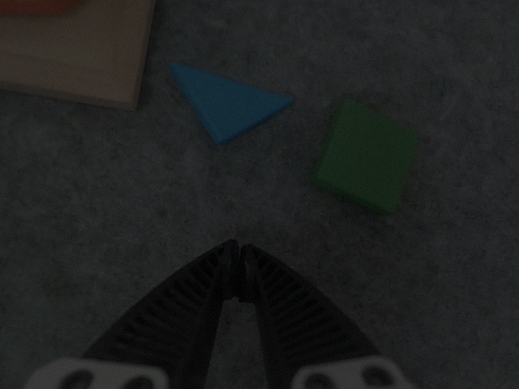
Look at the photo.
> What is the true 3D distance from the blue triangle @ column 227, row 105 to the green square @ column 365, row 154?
~5.7 centimeters
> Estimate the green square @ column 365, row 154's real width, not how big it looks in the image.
~3.6 centimeters
